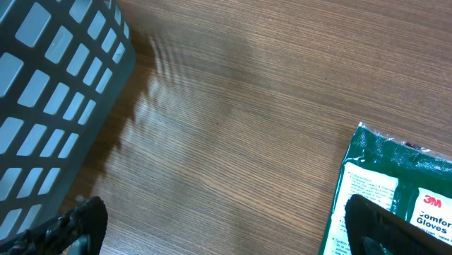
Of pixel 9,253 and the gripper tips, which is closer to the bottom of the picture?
Pixel 9,253.

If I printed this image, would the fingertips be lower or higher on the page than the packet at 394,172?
Lower.

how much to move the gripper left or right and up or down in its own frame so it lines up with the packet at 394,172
17.3 centimeters to the right, then 7.1 centimeters down.

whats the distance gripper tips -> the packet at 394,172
22.2 centimeters.

